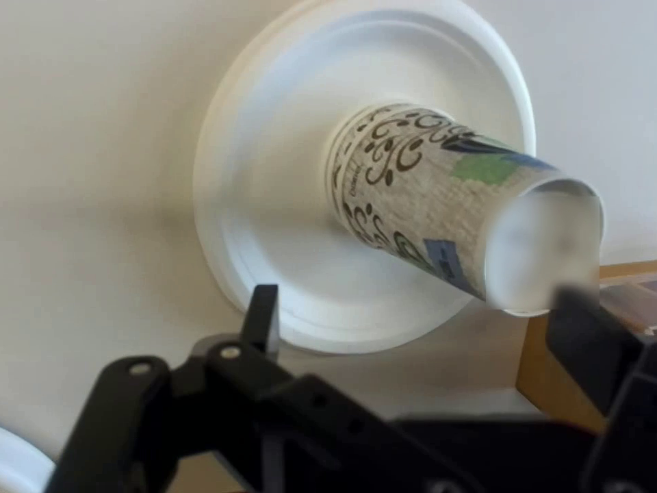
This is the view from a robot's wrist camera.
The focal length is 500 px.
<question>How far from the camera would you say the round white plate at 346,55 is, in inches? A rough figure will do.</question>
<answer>About 11 in.</answer>
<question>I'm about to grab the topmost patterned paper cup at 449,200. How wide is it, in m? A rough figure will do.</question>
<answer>Maybe 0.06 m.</answer>
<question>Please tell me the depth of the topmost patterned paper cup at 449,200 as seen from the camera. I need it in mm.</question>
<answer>About 208 mm.</answer>
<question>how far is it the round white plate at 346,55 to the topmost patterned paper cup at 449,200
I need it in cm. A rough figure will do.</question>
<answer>Close to 12 cm.</answer>
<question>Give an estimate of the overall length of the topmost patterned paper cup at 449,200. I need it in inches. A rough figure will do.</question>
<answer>6 in, roughly.</answer>
